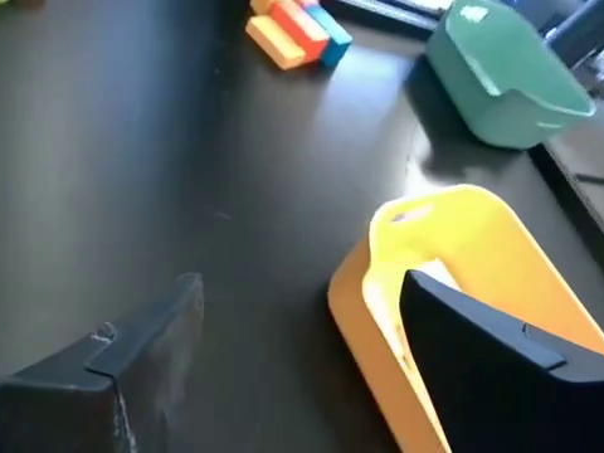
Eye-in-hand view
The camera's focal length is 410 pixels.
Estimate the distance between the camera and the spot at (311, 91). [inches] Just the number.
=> 16.2
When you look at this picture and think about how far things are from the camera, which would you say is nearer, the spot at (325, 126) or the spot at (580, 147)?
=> spot at (325, 126)
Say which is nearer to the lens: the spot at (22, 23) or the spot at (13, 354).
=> spot at (13, 354)
